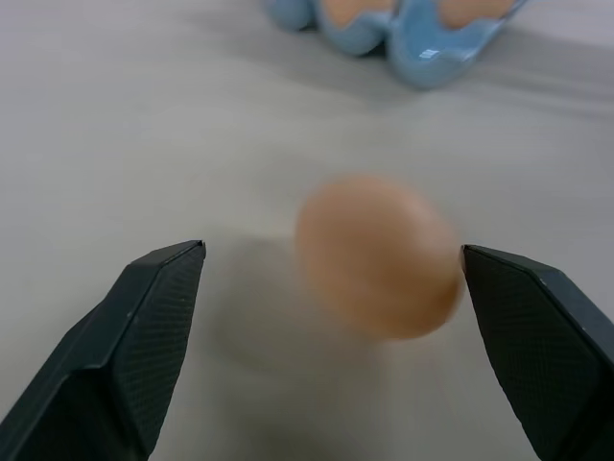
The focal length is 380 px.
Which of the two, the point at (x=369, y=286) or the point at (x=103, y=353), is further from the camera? the point at (x=369, y=286)
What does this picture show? A brown egg lies on a pale surface between two dark gripper fingers, with part of a light blue holder containing similar brown objects at the top edge.
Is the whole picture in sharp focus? No, the gripper fingers look fairly sharp, but the things beyond them are blurry.
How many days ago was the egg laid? The photo can't show how old the egg is, so I can't tell.
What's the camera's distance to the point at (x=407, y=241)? approximately 9.0 cm
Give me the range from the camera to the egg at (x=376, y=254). approximately 9.1 cm
